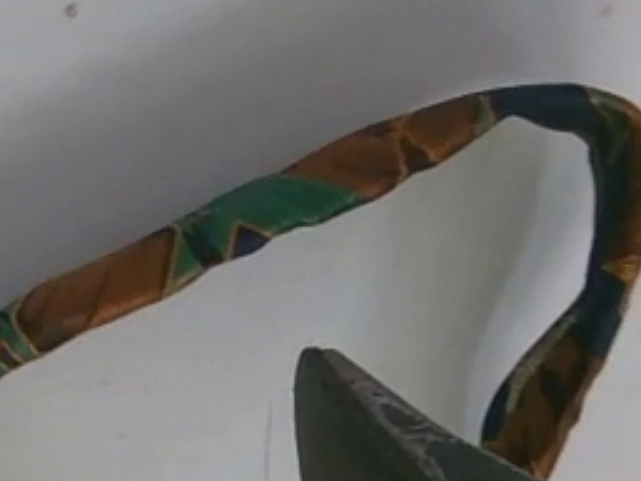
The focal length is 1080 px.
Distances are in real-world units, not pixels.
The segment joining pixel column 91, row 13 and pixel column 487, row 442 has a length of 0.12 metres.
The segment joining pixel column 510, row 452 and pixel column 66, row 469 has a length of 0.09 metres.
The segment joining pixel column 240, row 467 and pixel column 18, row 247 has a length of 0.07 metres.
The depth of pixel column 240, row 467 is 0.23 metres.
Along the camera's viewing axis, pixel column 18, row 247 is 0.20 metres out.
